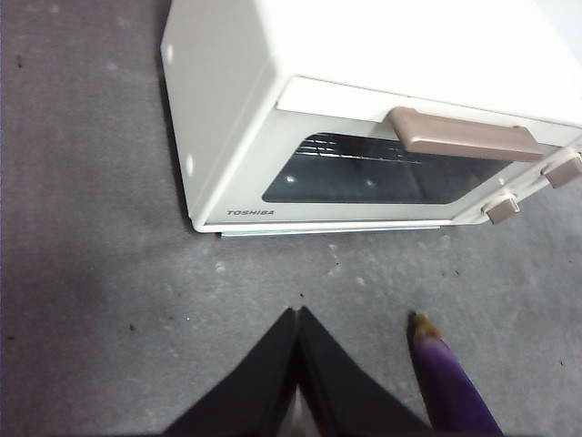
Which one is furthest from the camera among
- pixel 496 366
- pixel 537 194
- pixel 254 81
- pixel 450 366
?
pixel 537 194

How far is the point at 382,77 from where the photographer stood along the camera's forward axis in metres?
0.226

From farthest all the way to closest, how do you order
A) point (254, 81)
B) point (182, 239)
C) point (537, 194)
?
point (537, 194), point (182, 239), point (254, 81)

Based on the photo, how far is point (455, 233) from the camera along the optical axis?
1.738 feet

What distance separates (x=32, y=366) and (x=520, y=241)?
22.95 inches

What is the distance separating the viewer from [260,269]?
1.232 ft

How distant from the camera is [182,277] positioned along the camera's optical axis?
339mm

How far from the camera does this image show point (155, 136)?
0.399m

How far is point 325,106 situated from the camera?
0.755 feet

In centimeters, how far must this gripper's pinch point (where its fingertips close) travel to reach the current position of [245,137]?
14.8

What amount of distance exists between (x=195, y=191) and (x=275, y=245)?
0.107m

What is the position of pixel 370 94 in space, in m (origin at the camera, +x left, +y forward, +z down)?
(-0.041, 0.232, -0.070)

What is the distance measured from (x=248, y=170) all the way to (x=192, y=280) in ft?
0.391

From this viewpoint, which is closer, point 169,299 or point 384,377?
point 169,299

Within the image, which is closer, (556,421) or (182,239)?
(182,239)

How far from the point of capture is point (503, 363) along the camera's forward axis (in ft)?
1.491

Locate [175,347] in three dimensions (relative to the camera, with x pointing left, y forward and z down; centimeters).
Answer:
(9.2, 31.0, 9.6)

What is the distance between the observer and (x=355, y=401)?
72mm

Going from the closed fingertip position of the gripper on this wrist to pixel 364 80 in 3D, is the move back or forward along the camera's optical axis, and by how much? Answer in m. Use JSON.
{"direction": "forward", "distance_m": 0.098}

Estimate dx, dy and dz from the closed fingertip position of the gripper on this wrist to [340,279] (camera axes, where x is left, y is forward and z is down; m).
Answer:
(-0.041, 0.288, 0.031)

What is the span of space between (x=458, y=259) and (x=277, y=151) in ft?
1.101

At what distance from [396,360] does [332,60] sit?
0.293 m

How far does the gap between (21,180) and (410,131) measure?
29.1cm

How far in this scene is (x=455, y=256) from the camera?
507mm

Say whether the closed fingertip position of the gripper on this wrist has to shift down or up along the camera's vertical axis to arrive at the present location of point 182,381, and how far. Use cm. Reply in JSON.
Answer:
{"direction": "down", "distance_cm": 8.8}

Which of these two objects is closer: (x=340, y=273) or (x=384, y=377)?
(x=384, y=377)

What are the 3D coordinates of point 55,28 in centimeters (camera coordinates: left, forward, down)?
(24.0, 41.0, -18.8)
